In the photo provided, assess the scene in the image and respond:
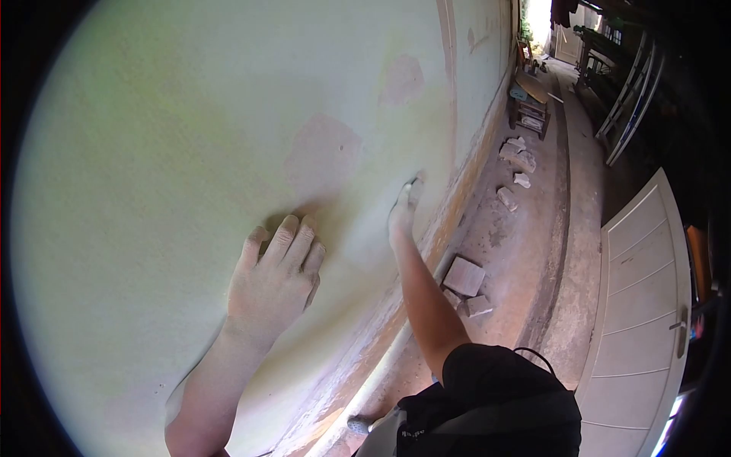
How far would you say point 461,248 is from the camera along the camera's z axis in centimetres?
157.4

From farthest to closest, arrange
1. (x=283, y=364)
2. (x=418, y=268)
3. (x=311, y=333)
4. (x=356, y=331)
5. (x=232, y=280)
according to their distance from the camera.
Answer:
(x=356, y=331) > (x=418, y=268) > (x=311, y=333) > (x=283, y=364) > (x=232, y=280)

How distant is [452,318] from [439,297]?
4.8 cm

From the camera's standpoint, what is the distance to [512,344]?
1.177 meters

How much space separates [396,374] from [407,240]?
1105mm

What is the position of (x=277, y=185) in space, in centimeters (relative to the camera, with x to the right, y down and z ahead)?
(-9.8, -5.3, 22.8)

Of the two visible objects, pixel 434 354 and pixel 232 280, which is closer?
pixel 232 280

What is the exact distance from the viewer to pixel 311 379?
1.695 feet

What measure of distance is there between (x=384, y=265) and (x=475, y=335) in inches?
41.94

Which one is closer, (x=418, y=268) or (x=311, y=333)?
(x=311, y=333)

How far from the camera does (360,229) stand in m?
0.415

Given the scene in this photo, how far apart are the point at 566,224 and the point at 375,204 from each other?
2.008 metres

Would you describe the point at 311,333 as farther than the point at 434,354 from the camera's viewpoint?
Yes

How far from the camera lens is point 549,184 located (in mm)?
1709

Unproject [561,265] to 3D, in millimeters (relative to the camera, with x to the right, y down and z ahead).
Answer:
(1473, 229, 1344)

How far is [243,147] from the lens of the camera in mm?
177

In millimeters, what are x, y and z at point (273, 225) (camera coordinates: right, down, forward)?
(-108, -11, 245)

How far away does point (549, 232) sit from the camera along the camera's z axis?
1513 millimetres

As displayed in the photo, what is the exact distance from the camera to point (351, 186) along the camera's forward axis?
1.125 ft

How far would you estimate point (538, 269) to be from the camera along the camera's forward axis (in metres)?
1.370

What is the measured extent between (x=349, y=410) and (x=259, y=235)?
1.409 m

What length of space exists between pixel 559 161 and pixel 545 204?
727 millimetres

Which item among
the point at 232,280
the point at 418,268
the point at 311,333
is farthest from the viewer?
the point at 418,268
